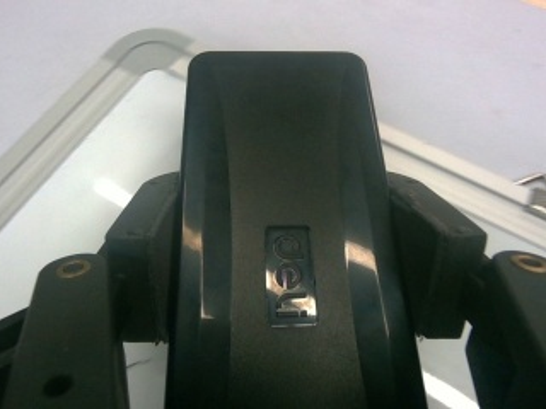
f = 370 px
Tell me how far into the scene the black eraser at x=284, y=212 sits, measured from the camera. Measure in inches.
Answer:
approx. 3.2 inches
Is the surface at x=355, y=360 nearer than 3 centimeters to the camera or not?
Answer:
no
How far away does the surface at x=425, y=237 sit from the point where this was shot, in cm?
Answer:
approx. 7.5 centimeters
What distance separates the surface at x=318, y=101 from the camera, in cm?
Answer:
approx. 9.2 centimeters
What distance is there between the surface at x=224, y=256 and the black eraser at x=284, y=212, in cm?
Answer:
approx. 1.6 centimeters
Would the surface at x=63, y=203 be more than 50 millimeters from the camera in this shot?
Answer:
yes
